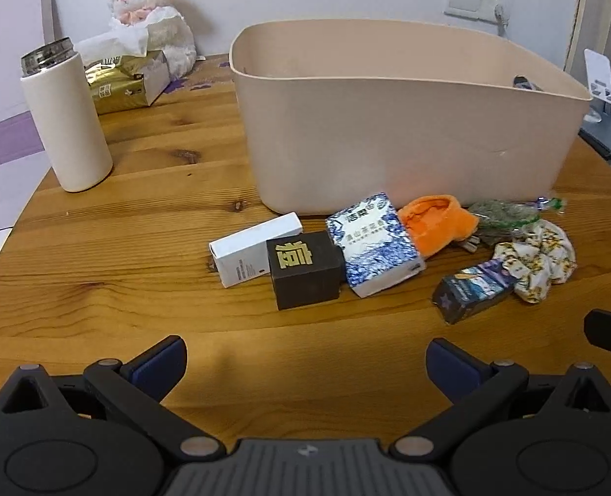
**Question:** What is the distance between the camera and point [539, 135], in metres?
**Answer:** About 0.223 m from the camera.

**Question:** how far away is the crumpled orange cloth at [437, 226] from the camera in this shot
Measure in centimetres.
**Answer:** The camera is 22.9 cm from the crumpled orange cloth at [437, 226].

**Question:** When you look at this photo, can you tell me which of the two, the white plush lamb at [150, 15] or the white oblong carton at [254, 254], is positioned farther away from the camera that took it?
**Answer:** The white plush lamb is the more distant one.

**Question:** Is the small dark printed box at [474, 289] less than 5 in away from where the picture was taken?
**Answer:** nope

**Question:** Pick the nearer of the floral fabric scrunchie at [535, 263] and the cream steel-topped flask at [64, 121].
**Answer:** Pretty sure it's the floral fabric scrunchie.

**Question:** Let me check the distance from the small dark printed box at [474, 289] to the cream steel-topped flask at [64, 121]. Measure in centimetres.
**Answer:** Roughly 35.7 cm.

